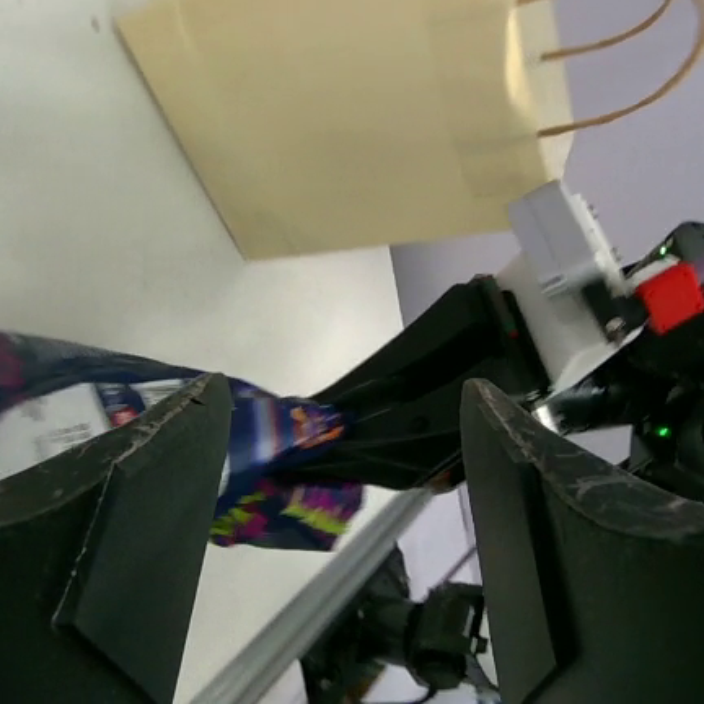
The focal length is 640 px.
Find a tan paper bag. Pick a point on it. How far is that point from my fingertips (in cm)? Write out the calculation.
Where the fingertips would meet: at (342, 391), depth ≈ 14.9 cm
Tan paper bag: at (351, 80), depth ≈ 40.0 cm
Ahead = object depth - fingertip depth = 40.0 - 14.9 = 25.1 cm
Right of the fingertips ≈ -0.4 cm
Down from the fingertips ≈ -16.6 cm
Total distance = √(ahead² + right² + down²) = √(25.1² + (-0.4)² + (-16.6)²) = 30.1 cm
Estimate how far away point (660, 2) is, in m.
0.671
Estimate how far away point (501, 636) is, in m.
0.109
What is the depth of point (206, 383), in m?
0.137
